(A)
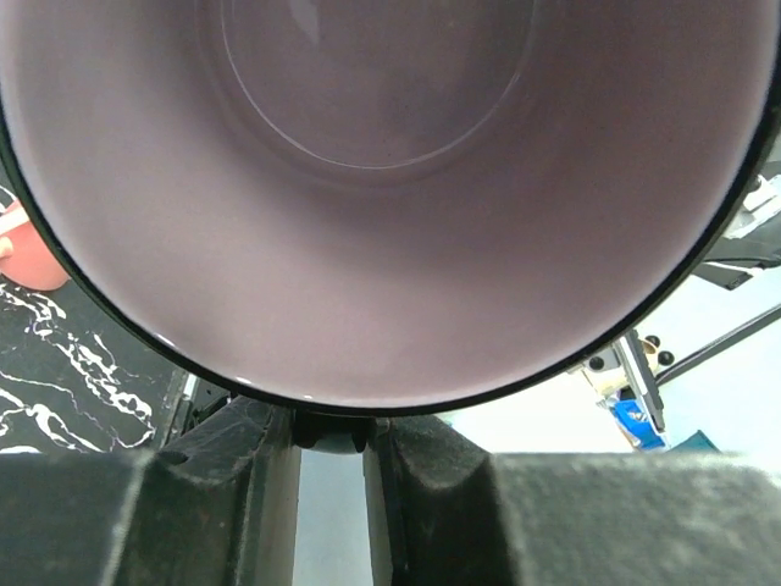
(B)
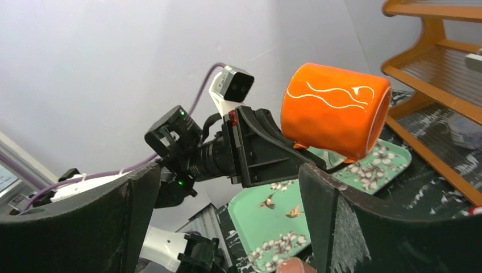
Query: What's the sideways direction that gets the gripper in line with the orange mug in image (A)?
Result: left
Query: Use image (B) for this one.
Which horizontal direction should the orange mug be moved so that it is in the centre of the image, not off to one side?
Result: left
